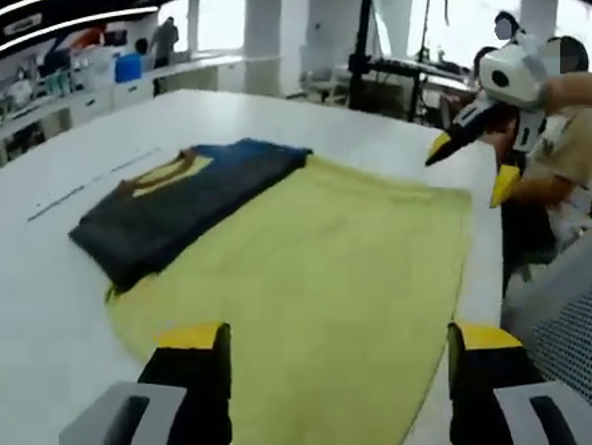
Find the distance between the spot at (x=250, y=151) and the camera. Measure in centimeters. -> approximately 43.2 cm
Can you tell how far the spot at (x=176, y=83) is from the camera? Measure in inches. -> approximately 118.4 in
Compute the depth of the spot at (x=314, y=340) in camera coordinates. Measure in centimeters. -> approximately 18.0 cm
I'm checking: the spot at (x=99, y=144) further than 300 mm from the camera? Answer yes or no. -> yes
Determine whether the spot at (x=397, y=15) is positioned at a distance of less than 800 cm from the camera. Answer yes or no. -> yes
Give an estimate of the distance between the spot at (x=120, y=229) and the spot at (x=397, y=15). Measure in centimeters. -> approximately 493.6 cm
